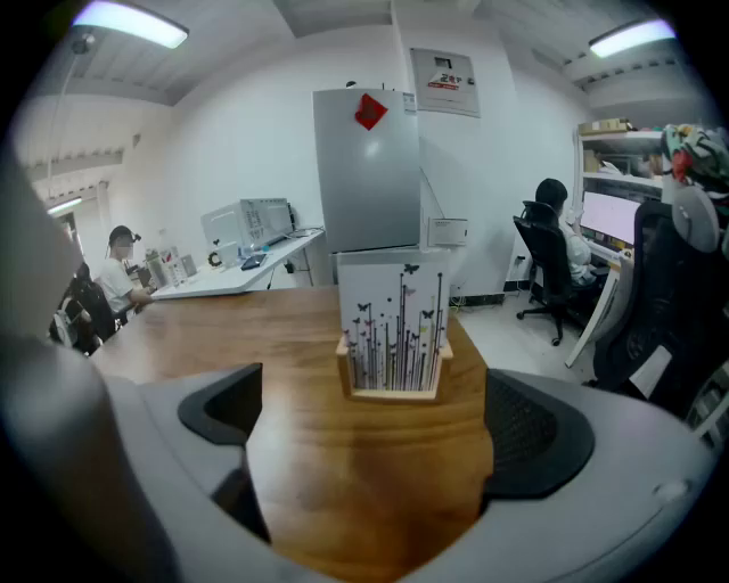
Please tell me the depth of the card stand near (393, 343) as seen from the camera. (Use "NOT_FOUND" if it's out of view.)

0.152m

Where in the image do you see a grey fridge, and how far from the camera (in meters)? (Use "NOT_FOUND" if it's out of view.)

(367, 183), 0.790m

